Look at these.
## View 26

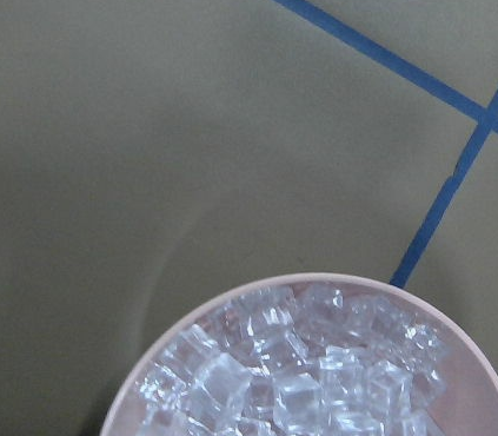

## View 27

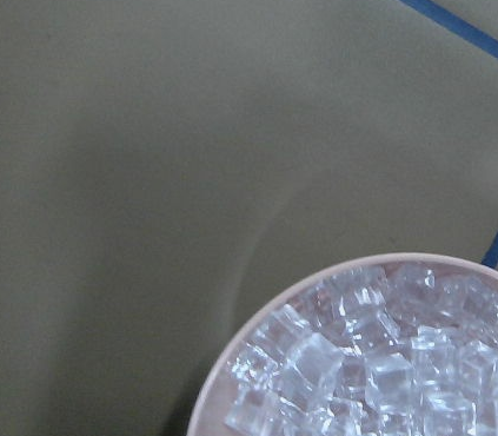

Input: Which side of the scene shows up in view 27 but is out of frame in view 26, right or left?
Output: left
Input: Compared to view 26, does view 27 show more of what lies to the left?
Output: yes
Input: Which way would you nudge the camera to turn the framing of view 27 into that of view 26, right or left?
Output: right
